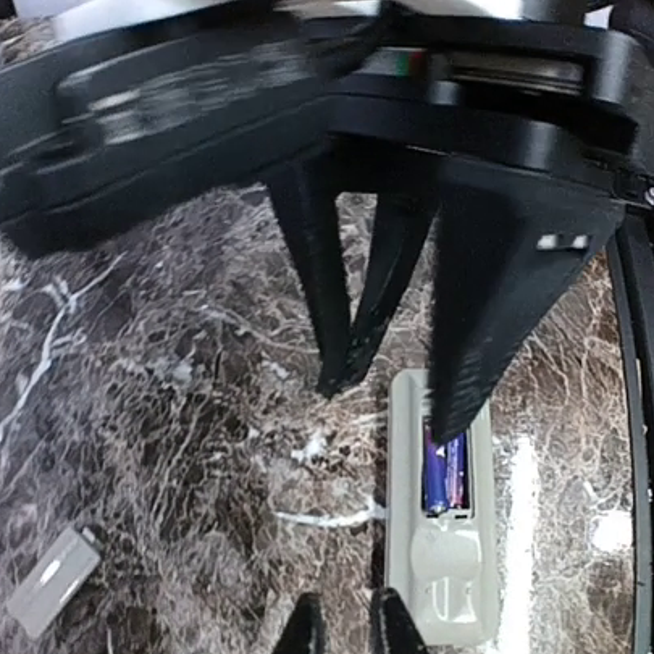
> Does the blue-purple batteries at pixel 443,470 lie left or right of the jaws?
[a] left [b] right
[b]
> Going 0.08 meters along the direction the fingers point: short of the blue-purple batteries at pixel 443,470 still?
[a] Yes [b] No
[a]
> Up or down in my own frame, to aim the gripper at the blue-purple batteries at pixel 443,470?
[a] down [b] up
[a]
